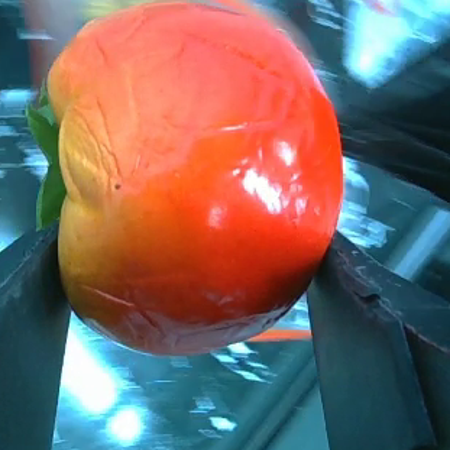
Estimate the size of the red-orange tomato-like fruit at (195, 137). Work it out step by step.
True size ≈ 7.6 cm
Edges: (187, 1), (209, 351)
Size in the image = √((209 − 187)² + (351 − 1)²) = 351 px
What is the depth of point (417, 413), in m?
0.069
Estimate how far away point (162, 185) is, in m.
0.102
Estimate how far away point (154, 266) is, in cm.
10.4
